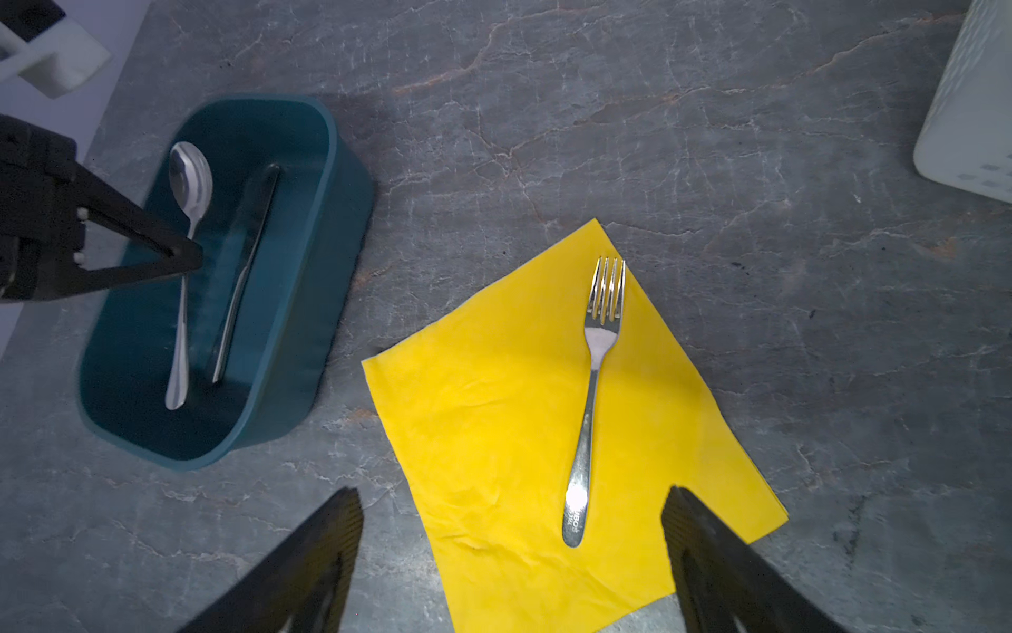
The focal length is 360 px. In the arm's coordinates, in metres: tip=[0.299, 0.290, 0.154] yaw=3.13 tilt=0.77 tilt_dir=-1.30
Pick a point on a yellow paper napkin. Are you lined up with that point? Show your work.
Yellow paper napkin: at (479, 387)
Where the gripper would land if it went straight down: (563, 448)
Gap right in the picture ≈ -0.055 m
Gap up in the picture ≈ 0.036 m
Picture right, in the arm's axes = (cos(yaw), sin(yaw)) = (cos(3.13), sin(3.13)) = (-1.000, 0.012)
Picture up, in the arm's axes = (-sin(yaw), cos(yaw)) = (-0.012, -1.000)
Move = gap right × picture right + gap up × picture up = -0.055 × (-1.000, 0.012) + 0.036 × (-0.012, -1.000) = (0.055, -0.037) m
New position = tip + move = (0.299, 0.290) + (0.055, -0.037) = (0.354, 0.253) m
Length of the move = √(0.055² + (-0.037)²) = 0.066 m
Lined up (within 0.02 m)? 0.066 ≥ 0.02, so no
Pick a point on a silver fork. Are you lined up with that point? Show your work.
Silver fork: at (606, 301)
Where the gripper would land if it went straight down: (563, 448)
Gap right in the picture ≈ 0.033 m
Gap up in the picture ≈ 0.087 m
Picture right, in the arm's axes = (cos(yaw), sin(yaw)) = (cos(3.13), sin(3.13)) = (-1.000, 0.012)
Picture up, in the arm's axes = (-sin(yaw), cos(yaw)) = (-0.012, -1.000)
Move = gap right × picture right + gap up × picture up = 0.033 × (-1.000, 0.012) + 0.087 × (-0.012, -1.000) = (-0.034, -0.087) m
New position = tip + move = (0.299, 0.290) + (-0.034, -0.087) = (0.265, 0.203) m
Length of the move = √((-0.034)² + (-0.087)²) = 0.093 m
Lined up (within 0.02 m)? 0.093 ≥ 0.02, so no
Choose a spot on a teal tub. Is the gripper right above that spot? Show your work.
Teal tub: at (247, 130)
Where the gripper would land if it went straight down: (563, 448)
Gap right in the picture ≈ -0.251 m
Gap up in the picture ≈ 0.236 m
Picture right, in the arm's axes = (cos(yaw), sin(yaw)) = (cos(3.13), sin(3.13)) = (-1.000, 0.012)
Picture up, in the arm's axes = (-sin(yaw), cos(yaw)) = (-0.012, -1.000)
Move = gap right × picture right + gap up × picture up = -0.251 × (-1.000, 0.012) + 0.236 × (-0.012, -1.000) = (0.248, -0.239) m
New position = tip + move = (0.299, 0.290) + (0.248, -0.239) = (0.547, 0.051) m
Length of the move = √(0.248² + (-0.239)²) = 0.344 m
Lined up (within 0.02 m)? 0.344 ≥ 0.02, so no
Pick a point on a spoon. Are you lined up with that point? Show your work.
Spoon: at (187, 163)
Where the gripper would land if it went straight down: (563, 448)
Gap right in the picture ≈ -0.231 m
Gap up in the picture ≈ 0.170 m
Picture right, in the arm's axes = (cos(yaw), sin(yaw)) = (cos(3.13), sin(3.13)) = (-1.000, 0.012)
Picture up, in the arm's axes = (-sin(yaw), cos(yaw)) = (-0.012, -1.000)
Move = gap right × picture right + gap up × picture up = -0.231 × (-1.000, 0.012) + 0.170 × (-0.012, -1.000) = (0.229, -0.173) m
New position = tip + move = (0.299, 0.290) + (0.229, -0.173) = (0.528, 0.117) m
Length of the move = √(0.229² + (-0.173)²) = 0.287 m
Lined up (within 0.02 m)? 0.287 ≥ 0.02, so no
